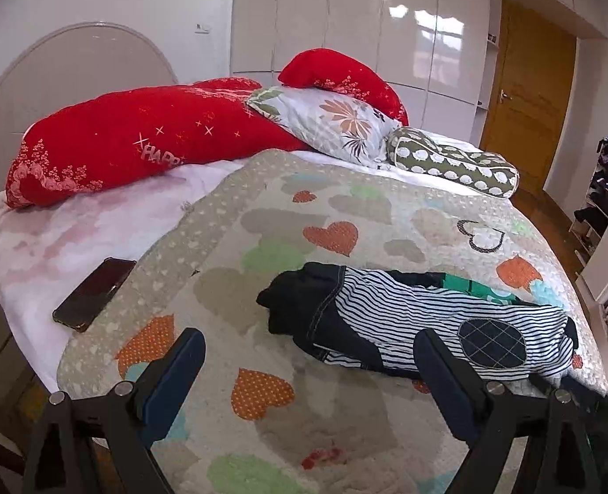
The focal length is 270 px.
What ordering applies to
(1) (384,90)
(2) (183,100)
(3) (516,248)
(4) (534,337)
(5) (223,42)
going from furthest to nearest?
(5) (223,42), (1) (384,90), (2) (183,100), (3) (516,248), (4) (534,337)

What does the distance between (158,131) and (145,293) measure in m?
0.44

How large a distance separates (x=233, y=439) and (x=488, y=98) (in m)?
2.96

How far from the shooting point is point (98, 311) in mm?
272

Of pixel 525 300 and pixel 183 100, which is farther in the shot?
pixel 183 100

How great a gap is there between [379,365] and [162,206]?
497 millimetres

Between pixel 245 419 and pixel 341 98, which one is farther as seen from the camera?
pixel 341 98

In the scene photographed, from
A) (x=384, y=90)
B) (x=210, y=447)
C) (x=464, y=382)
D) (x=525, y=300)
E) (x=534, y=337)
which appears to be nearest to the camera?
(x=464, y=382)

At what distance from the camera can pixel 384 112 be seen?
35.34 inches

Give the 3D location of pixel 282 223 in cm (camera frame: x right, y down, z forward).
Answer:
(-3.7, -3.9, 46.0)

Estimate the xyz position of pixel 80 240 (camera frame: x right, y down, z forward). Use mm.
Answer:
(-445, -17, 404)

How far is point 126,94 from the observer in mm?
530

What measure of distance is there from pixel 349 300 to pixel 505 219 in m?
0.51

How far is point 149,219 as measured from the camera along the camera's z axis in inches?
18.33

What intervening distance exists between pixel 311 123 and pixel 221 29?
190.1 centimetres

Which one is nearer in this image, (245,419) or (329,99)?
(245,419)

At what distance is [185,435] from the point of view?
0.602ft

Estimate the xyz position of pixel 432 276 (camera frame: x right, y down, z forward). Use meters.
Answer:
(0.175, 0.039, 0.337)

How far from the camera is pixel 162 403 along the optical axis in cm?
6.7

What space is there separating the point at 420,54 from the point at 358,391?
2.17 m

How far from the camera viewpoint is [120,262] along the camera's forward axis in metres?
0.36

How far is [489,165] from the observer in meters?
0.62

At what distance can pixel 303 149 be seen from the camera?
0.76 meters
